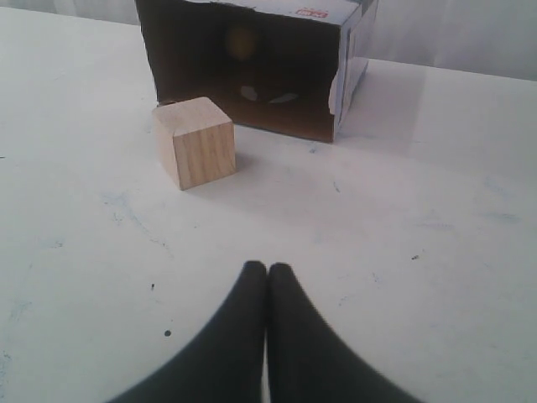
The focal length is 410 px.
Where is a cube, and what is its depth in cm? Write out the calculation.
Position in the image: (195, 141)
Edge pixels: (187, 101), (205, 183)
Size in pixels = √((205 − 187)² + (183 − 101)²) = 84 px
Real size ≈ 8.4 cm
Distance = focal length × real size ÷ size in pixels = 410 × 8.4 ÷ 84 = 41.0 cm
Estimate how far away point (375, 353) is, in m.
0.27
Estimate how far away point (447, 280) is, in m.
0.32
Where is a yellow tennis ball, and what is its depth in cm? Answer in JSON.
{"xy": [242, 39], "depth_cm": 44.3}
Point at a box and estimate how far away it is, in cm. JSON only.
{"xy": [252, 68], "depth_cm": 45.9}
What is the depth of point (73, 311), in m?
0.29
